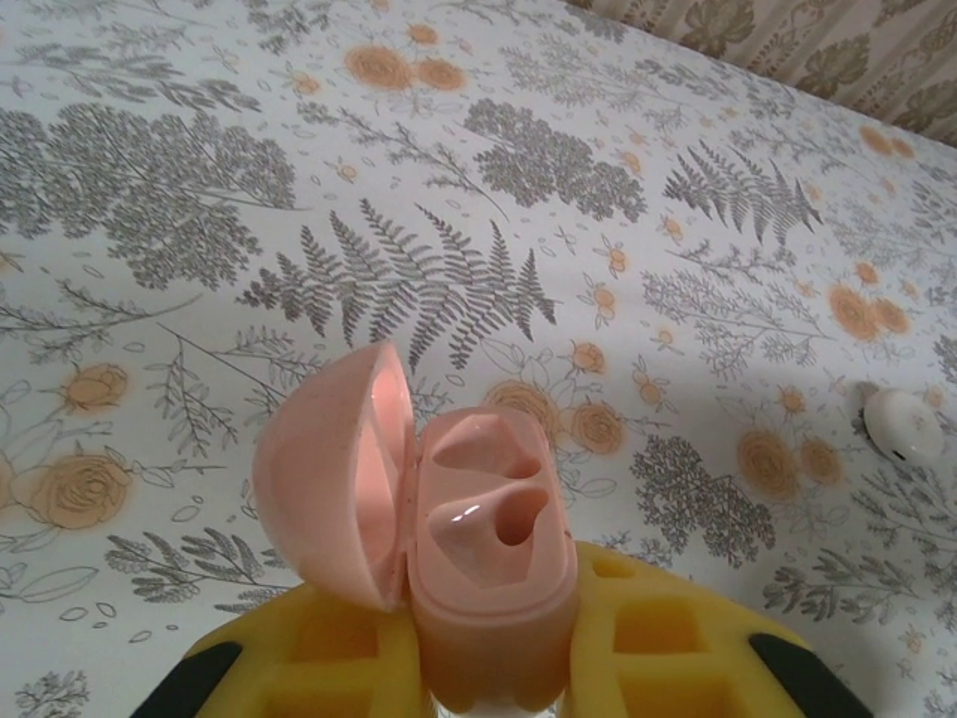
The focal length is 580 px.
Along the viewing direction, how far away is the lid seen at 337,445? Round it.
That's 6 centimeters.
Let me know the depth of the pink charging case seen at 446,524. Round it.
Roughly 7 centimeters from the viewpoint.
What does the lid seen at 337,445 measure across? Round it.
Looks like 2 centimeters.
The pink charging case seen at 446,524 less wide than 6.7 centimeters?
yes
